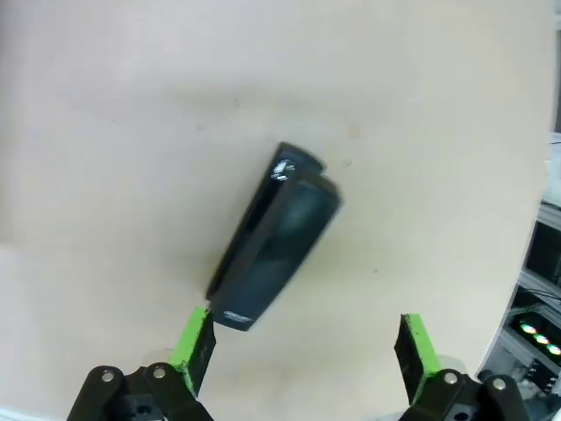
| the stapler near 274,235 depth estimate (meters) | 0.173 |
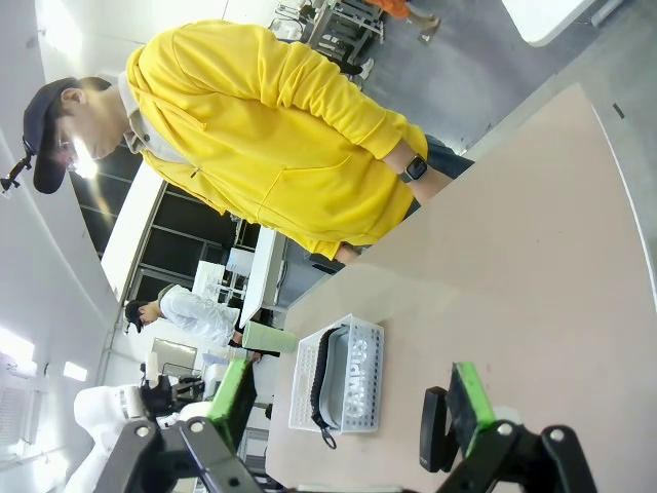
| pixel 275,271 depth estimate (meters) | 2.154 |
